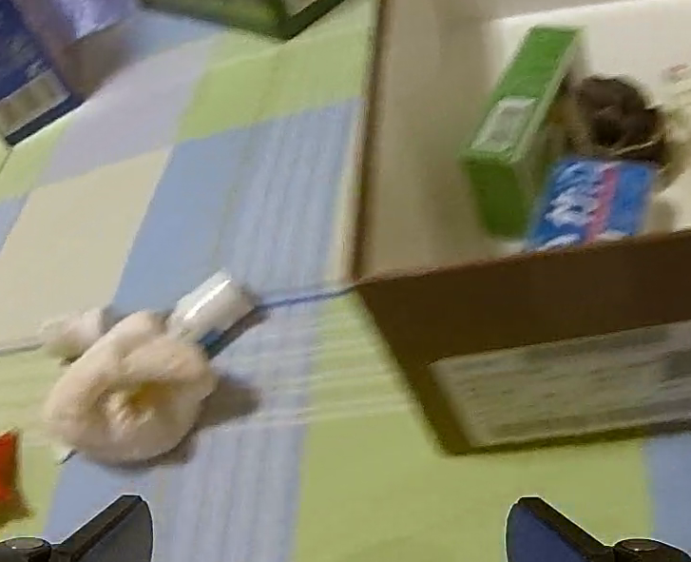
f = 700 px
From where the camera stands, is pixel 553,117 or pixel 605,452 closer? Pixel 605,452.
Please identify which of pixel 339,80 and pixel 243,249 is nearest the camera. Pixel 243,249.
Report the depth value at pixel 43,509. About 34.9 cm.
